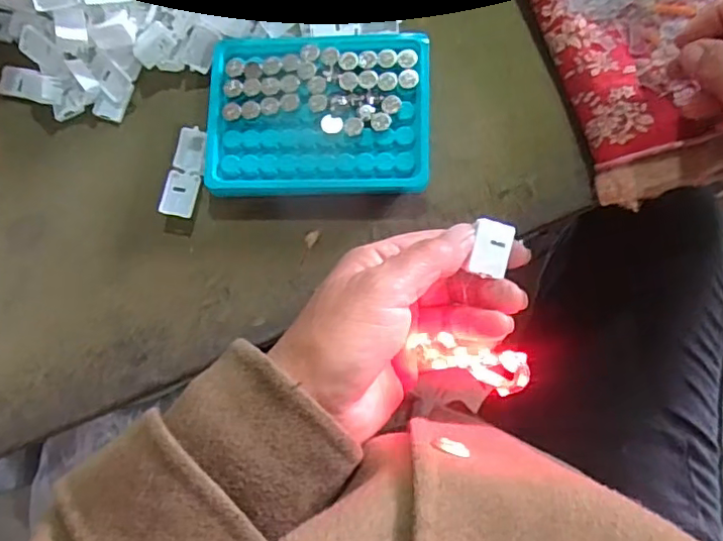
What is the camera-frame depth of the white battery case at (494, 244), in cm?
29.0
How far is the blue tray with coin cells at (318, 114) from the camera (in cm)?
35.8
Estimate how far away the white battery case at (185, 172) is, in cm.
36.4
